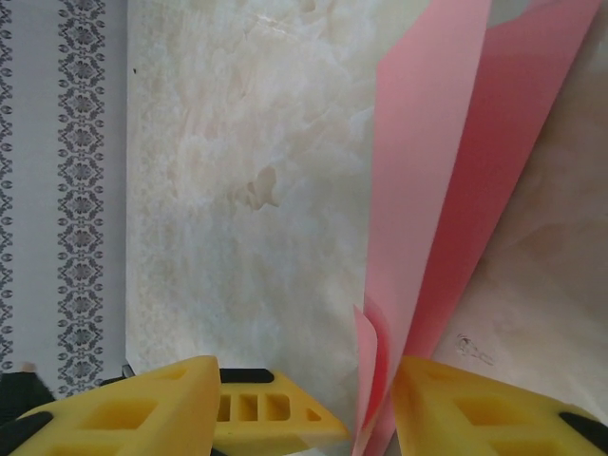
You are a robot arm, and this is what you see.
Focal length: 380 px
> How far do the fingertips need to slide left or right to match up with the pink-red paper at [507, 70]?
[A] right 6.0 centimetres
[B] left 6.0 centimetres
A
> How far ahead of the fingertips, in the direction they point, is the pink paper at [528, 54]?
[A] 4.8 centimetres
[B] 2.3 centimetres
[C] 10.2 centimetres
A
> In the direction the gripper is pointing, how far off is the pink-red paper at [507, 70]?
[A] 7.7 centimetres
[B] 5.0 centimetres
B
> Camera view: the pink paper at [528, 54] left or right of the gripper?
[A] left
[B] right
B
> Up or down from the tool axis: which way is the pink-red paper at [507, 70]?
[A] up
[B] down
A
